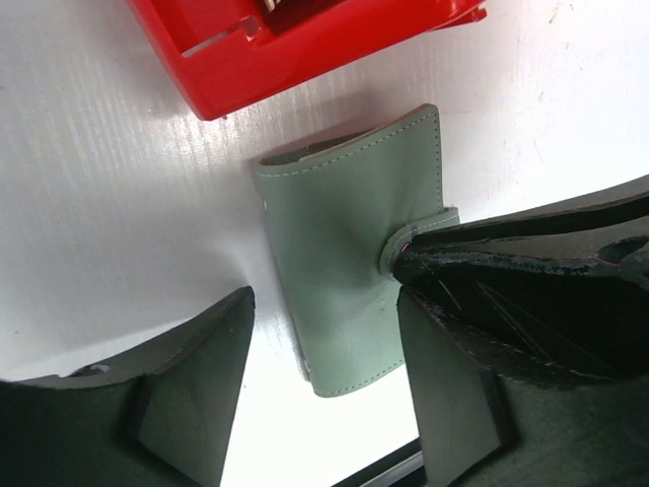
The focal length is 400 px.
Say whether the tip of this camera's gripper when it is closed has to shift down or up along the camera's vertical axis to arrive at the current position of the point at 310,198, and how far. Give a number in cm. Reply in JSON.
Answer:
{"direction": "up", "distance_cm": 3.3}

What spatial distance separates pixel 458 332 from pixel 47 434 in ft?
0.272

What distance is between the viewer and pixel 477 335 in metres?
0.095

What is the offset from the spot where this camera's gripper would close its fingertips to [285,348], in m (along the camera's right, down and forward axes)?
(-0.016, 0.024, 0.013)

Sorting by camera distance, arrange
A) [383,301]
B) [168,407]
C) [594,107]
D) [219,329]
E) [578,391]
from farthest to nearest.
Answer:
[594,107] → [383,301] → [219,329] → [168,407] → [578,391]

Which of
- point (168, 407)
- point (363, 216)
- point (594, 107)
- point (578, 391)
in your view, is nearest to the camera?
point (578, 391)

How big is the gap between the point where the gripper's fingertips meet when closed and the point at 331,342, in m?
0.021

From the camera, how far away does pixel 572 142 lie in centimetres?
18.1

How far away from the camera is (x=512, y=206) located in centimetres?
18.2

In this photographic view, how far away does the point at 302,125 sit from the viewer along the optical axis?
0.134m

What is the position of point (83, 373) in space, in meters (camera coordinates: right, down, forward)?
(-0.044, 0.023, 0.071)

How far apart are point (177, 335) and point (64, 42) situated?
82 mm

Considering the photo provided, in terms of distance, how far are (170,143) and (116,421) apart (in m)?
0.087

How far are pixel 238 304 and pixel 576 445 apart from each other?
0.101 m

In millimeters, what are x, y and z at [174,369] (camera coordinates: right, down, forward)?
(-30, 24, 77)

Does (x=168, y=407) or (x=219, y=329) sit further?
(x=219, y=329)

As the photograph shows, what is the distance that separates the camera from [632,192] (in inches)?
4.06

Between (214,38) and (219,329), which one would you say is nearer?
(214,38)

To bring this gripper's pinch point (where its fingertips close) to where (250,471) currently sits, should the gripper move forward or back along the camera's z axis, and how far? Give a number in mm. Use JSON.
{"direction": "forward", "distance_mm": 29}

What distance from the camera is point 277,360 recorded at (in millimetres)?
163

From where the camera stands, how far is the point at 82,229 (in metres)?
0.118

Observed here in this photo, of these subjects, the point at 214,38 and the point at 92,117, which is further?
the point at 92,117

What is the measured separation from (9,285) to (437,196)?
14.2 cm

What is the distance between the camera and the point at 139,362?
0.078 metres

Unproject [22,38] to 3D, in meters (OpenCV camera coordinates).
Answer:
(-0.077, -0.052, 0.099)

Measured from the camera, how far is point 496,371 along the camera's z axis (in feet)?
0.226

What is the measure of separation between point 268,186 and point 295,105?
0.094ft
